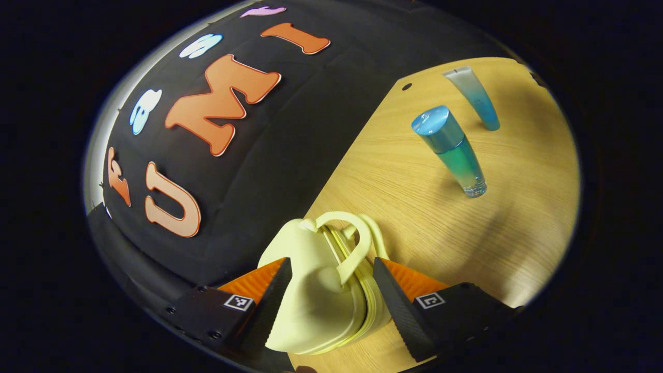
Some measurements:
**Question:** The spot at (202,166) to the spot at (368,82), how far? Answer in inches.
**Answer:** Around 30.6 in.

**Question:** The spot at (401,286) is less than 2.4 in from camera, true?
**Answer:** No.

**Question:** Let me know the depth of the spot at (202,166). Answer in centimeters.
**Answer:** Estimated at 46.1 cm.

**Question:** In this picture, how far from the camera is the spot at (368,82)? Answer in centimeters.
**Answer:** The depth is 57.4 cm.

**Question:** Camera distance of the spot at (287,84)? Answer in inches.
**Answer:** The spot at (287,84) sits about 18.7 in away.

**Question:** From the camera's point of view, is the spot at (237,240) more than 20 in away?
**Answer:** Yes.

